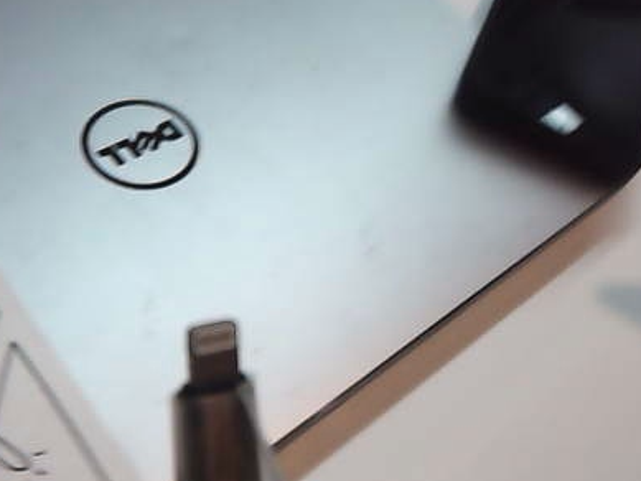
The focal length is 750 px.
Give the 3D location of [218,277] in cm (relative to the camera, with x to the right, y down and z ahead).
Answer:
(-3.3, 1.2, 24.1)

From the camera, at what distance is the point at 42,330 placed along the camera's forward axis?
21.8 centimetres

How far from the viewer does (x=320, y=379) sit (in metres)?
0.230

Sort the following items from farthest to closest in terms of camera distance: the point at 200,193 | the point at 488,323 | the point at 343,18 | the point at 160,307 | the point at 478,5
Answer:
the point at 478,5, the point at 343,18, the point at 488,323, the point at 200,193, the point at 160,307

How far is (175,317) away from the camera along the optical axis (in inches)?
9.05

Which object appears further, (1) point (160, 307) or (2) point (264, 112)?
(2) point (264, 112)

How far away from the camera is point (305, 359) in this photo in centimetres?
23.3

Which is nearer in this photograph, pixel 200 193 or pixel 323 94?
pixel 200 193

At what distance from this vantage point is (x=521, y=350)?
275 mm

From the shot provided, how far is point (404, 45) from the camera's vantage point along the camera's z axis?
1.053 feet

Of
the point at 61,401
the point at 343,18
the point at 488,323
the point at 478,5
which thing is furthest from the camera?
the point at 478,5

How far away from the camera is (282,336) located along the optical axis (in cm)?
23.5

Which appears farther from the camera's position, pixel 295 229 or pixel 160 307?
pixel 295 229

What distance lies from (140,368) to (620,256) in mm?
200

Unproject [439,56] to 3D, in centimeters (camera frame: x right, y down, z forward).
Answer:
(5.0, -7.8, 32.2)

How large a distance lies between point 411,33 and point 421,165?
2.82 inches

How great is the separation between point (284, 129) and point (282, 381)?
10.1 cm

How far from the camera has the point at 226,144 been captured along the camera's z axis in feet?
0.890

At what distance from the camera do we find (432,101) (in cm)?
30.6

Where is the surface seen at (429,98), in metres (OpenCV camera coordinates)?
(0.044, -0.058, 0.307)

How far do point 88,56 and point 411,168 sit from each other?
127mm

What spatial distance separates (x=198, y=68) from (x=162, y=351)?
119mm

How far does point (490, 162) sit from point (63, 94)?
162 millimetres
